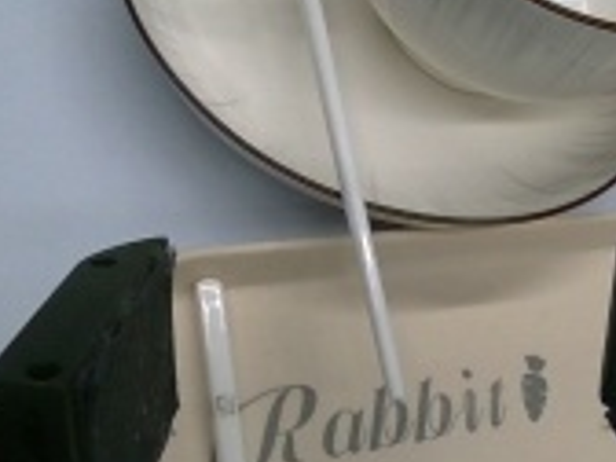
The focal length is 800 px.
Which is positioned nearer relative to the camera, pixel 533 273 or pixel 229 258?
pixel 229 258

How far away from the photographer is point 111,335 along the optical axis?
0.265 ft

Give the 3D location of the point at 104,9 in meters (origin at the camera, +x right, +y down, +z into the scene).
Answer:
(-0.062, -0.068, 0.254)

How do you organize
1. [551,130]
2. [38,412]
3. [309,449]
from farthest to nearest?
[551,130] → [309,449] → [38,412]

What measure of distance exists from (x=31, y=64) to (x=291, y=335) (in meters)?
0.110

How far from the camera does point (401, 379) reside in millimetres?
206

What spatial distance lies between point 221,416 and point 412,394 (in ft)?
0.175

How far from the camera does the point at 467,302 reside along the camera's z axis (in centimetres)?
23.3

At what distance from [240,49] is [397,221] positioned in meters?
0.081

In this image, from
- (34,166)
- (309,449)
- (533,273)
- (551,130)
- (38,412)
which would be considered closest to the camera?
(38,412)

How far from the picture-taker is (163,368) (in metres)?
0.095

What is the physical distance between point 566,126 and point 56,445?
22.8 centimetres

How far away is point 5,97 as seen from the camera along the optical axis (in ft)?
0.755

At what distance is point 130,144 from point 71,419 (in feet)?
0.556

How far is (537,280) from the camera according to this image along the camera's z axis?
24.2 cm

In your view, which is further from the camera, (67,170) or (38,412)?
(67,170)

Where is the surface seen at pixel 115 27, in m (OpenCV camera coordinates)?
(-0.058, -0.062, 0.252)

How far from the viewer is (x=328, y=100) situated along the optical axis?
22.1cm

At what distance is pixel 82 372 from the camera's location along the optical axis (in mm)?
74

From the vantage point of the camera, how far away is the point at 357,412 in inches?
8.17

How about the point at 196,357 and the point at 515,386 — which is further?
the point at 515,386

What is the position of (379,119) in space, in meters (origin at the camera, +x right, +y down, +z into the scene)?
(0.023, -0.035, 0.253)

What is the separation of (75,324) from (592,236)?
20.3cm
